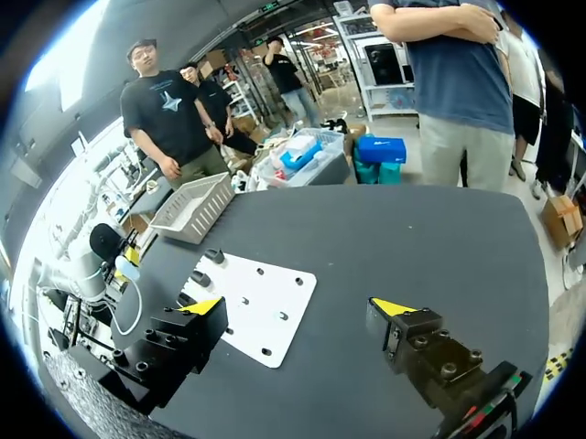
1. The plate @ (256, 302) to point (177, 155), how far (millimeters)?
914
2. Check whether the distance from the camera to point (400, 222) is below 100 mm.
Nope.
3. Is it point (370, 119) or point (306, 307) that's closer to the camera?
point (306, 307)
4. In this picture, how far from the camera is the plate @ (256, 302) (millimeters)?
298
